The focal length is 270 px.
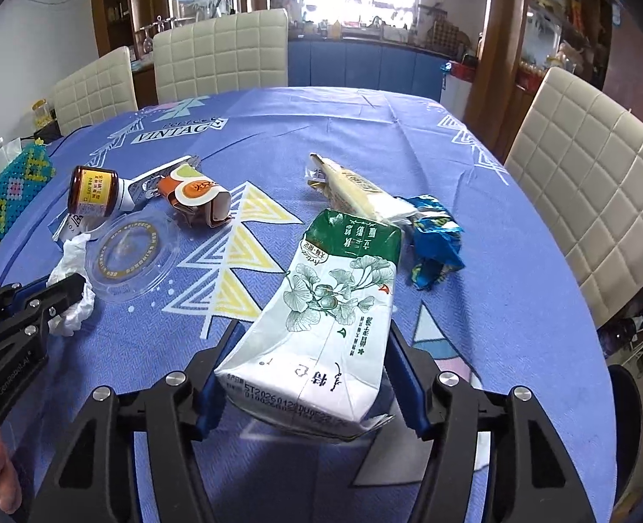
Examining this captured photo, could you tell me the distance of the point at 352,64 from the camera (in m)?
2.233

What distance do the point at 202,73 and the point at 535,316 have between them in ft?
2.694

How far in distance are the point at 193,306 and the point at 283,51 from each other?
2.180 feet

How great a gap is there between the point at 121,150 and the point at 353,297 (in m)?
0.416

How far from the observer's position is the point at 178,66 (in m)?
0.513

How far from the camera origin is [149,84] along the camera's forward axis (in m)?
0.997

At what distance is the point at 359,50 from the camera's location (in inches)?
82.92

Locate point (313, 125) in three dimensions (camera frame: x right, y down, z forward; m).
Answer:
(-0.009, -0.172, 0.312)

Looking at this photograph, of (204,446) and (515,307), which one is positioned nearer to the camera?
(204,446)

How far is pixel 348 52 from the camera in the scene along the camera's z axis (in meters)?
2.131

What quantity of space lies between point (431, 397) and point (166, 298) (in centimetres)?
15.4

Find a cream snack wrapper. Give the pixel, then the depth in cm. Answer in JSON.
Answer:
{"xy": [356, 187], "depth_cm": 16.6}

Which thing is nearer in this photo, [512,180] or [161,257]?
[161,257]

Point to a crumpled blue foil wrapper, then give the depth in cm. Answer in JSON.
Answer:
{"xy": [435, 240], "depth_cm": 14.1}

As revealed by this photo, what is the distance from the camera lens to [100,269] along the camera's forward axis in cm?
15.9

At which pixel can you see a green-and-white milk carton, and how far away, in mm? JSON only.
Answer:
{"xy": [330, 305], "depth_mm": 103}

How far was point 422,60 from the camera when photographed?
2101 millimetres

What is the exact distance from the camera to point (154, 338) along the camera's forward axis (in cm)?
13.1

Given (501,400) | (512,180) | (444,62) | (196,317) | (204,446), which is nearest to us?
(501,400)

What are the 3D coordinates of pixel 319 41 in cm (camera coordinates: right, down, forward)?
(0.7, -221.9, 205.6)
